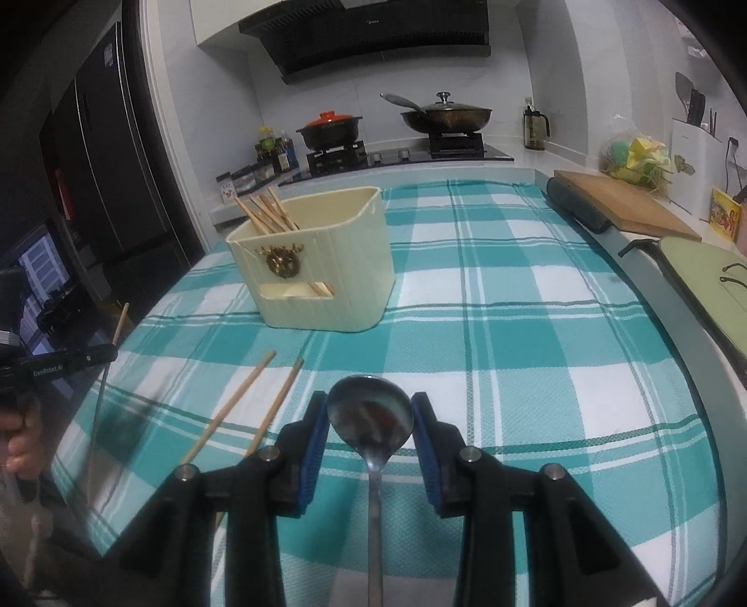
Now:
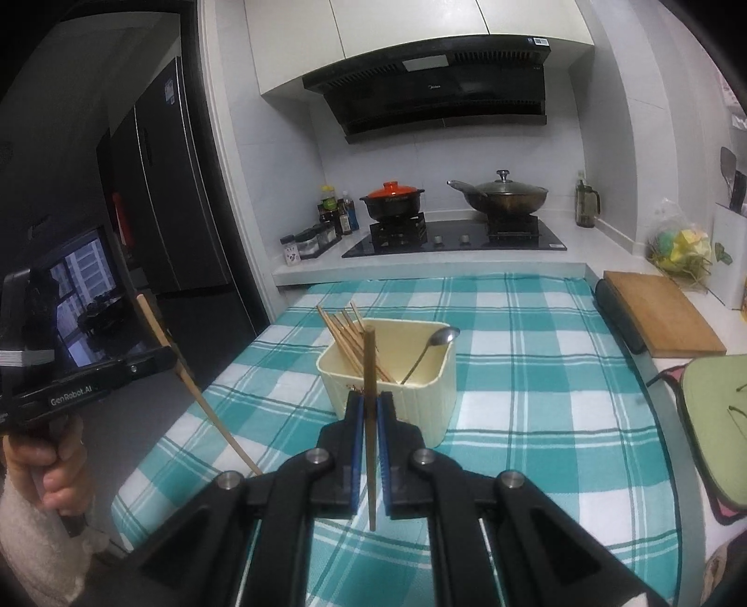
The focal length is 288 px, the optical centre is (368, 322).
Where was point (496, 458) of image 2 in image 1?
[450, 331]
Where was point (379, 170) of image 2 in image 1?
[316, 106]
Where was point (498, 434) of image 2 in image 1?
[449, 307]
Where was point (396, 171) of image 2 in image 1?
[334, 104]
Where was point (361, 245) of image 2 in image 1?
[298, 175]
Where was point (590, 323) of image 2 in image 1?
[544, 216]
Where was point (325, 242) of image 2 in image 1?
[262, 179]
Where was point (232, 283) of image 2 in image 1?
[170, 230]
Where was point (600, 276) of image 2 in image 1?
[551, 175]
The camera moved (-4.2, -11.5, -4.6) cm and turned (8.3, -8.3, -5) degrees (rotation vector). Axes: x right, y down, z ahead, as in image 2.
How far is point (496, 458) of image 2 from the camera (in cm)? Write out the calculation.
Match in image 1: (450, 331)
Lens distortion: too large to triangulate
Depth by eye ≈ 31.2 cm
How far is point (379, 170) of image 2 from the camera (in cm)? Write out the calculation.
Match in image 1: (316, 106)
Lens distortion: too large to triangulate
Depth by eye ≈ 121.8 cm
